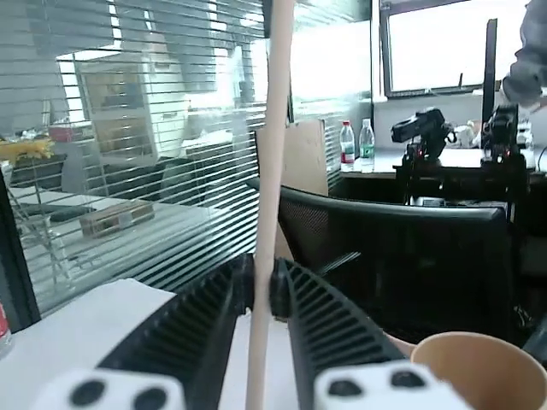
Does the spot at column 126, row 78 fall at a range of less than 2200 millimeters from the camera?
Yes.
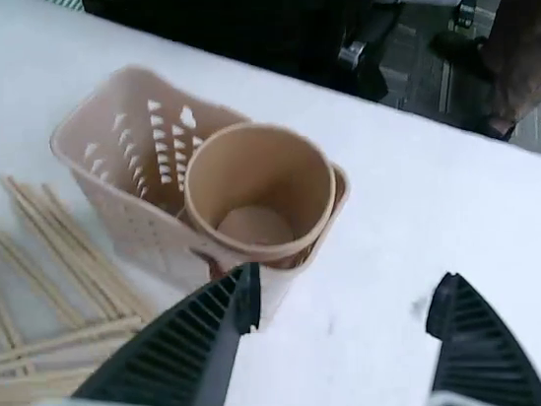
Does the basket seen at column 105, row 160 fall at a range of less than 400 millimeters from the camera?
Yes.
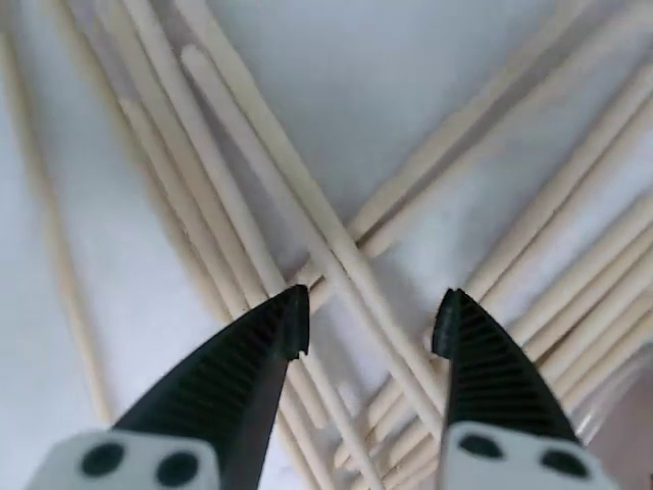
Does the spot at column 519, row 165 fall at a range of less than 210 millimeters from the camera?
Yes.
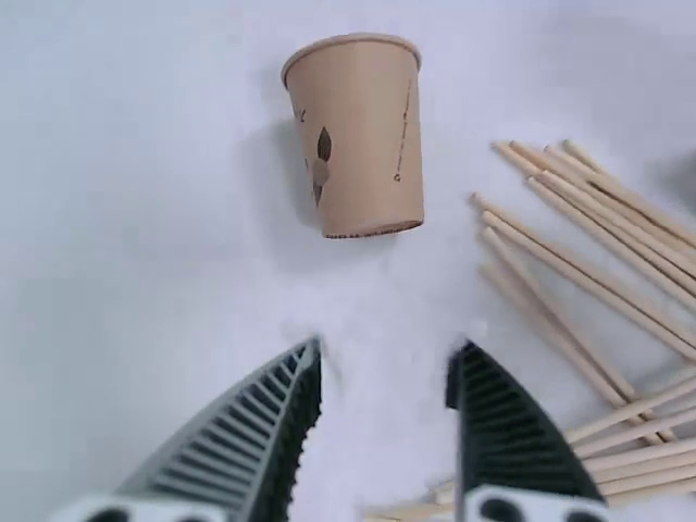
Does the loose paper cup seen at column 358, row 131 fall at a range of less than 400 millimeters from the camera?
Yes.
